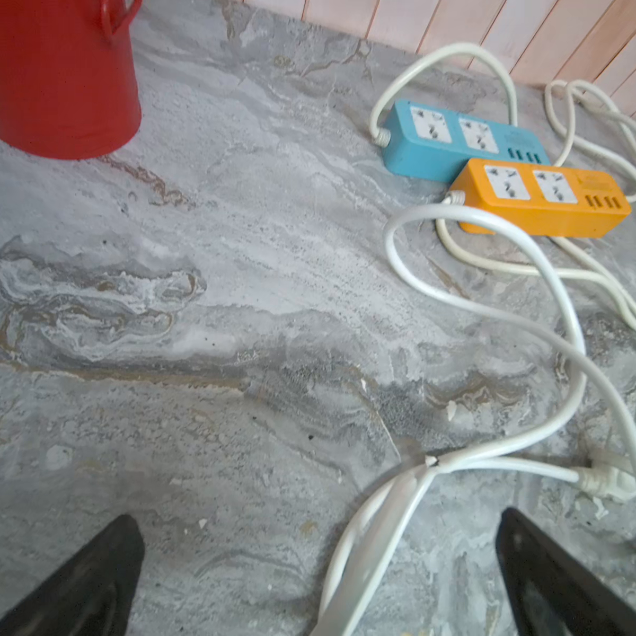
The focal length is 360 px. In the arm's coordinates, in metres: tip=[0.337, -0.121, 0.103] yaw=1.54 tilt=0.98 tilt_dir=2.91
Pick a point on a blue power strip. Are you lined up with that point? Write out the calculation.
Blue power strip: at (436, 138)
Spot straight below the gripper: (264, 526)
Error right in the picture ≈ 0.117 m
Error up in the picture ≈ 0.265 m
Picture right, in the arm's axes = (cos(yaw), sin(yaw)) = (cos(1.54), sin(1.54)) = (0.031, 1.000)
Picture up, in the arm's axes = (-sin(yaw), cos(yaw)) = (-1.000, 0.031)
Move = error right · picture right + error up · picture up = 0.117 · (0.031, 1.000) + 0.265 · (-1.000, 0.031) = (-0.261, 0.125) m
New position = tip + move = (0.337, -0.121) + (-0.261, 0.125) = (0.076, 0.004) m
Distance to move = √((-0.261)² + 0.125²) = 0.289 m
Lined up (within 0.02 m)? 0.289 ≥ 0.02, so no
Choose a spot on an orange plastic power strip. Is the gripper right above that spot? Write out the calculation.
Orange plastic power strip: at (560, 202)
Spot straight below the gripper: (264, 526)
Error right in the picture ≈ 0.224 m
Error up in the picture ≈ 0.223 m
Picture right, in the arm's axes = (cos(yaw), sin(yaw)) = (cos(1.54), sin(1.54)) = (0.031, 1.000)
Picture up, in the arm's axes = (-sin(yaw), cos(yaw)) = (-1.000, 0.031)
Move = error right · picture right + error up · picture up = 0.224 · (0.031, 1.000) + 0.223 · (-1.000, 0.031) = (-0.216, 0.231) m
New position = tip + move = (0.337, -0.121) + (-0.216, 0.231) = (0.121, 0.110) m
Distance to move = √((-0.216)² + 0.231²) = 0.316 m
Lined up (within 0.02 m)? 0.316 ≥ 0.02, so no
